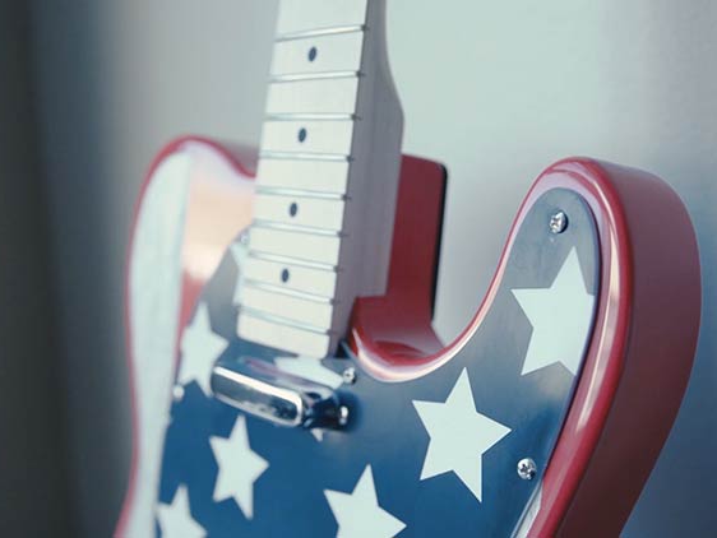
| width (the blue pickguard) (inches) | 8 |
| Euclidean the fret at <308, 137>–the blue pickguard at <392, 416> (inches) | 5 |
